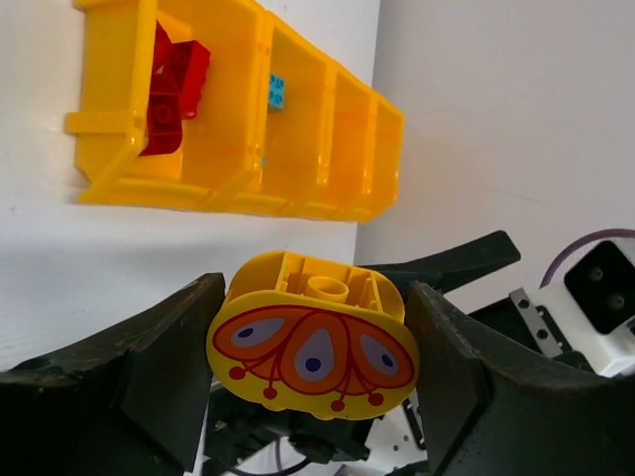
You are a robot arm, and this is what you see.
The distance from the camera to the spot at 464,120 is 71.9 centimeters.
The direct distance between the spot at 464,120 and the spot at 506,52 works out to 12.1 centimeters.
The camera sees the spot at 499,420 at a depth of 6.7 centimeters.
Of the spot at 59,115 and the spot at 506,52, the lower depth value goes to the spot at 59,115.
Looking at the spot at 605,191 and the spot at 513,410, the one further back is the spot at 605,191.
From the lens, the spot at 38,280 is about 31.4 centimeters away.
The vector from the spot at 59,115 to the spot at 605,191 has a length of 67.0 centimeters.
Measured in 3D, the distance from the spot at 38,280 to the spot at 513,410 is 33.9 centimeters.
